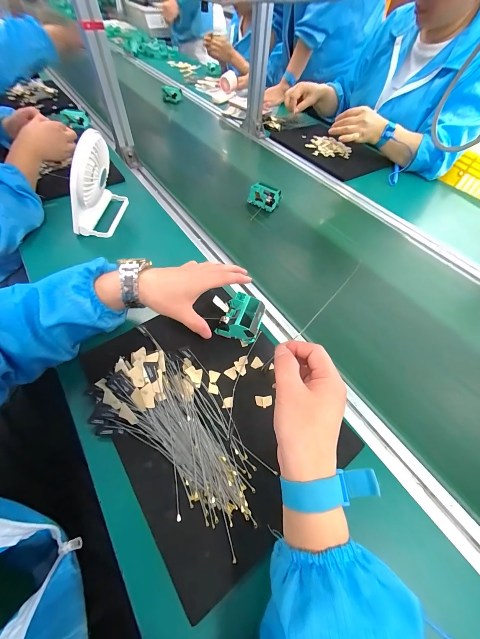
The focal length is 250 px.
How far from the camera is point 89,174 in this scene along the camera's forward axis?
0.439 meters

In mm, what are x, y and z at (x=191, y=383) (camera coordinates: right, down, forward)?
(-65, 87, 340)

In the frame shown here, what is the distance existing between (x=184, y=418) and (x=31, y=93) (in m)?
1.396

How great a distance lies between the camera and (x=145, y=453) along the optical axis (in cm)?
29.6

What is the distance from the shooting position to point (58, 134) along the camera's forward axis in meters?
0.598

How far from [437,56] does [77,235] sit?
1054 mm

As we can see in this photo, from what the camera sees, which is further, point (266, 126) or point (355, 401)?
point (266, 126)

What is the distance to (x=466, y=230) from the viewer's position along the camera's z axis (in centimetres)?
66.0

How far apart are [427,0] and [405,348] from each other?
844 millimetres

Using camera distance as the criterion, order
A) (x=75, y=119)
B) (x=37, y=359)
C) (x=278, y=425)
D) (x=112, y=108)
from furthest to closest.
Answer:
1. (x=75, y=119)
2. (x=112, y=108)
3. (x=37, y=359)
4. (x=278, y=425)

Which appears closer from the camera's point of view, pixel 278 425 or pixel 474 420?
pixel 278 425

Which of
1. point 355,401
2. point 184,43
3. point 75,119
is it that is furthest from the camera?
point 184,43

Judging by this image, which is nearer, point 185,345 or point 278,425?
point 278,425

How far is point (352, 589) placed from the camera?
0.530ft

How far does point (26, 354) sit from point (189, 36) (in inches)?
98.32

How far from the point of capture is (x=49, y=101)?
0.956m

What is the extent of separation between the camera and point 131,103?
109.3cm

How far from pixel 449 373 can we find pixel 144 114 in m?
1.424

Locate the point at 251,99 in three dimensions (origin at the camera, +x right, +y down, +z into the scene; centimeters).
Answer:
(4.0, -75.0, 85.3)

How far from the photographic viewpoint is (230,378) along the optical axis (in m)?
0.355

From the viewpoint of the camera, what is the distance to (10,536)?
0.613ft

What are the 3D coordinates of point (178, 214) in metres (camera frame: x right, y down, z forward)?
(-0.150, -0.254, 0.606)

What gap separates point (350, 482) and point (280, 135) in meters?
1.041
